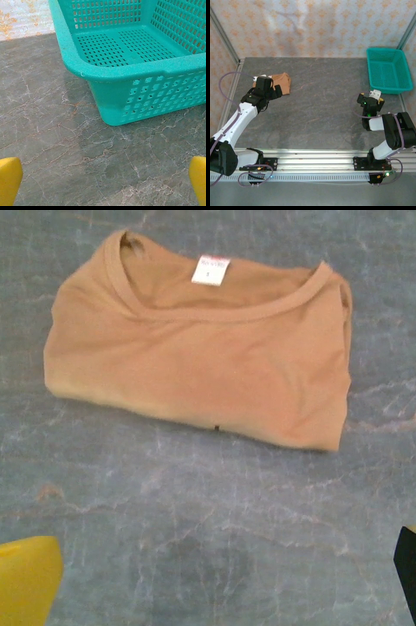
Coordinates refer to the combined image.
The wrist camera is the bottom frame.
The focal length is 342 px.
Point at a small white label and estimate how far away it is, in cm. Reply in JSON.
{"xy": [210, 270], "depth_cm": 27.2}
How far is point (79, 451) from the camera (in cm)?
26.2
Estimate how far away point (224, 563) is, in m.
0.247
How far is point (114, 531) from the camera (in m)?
0.246
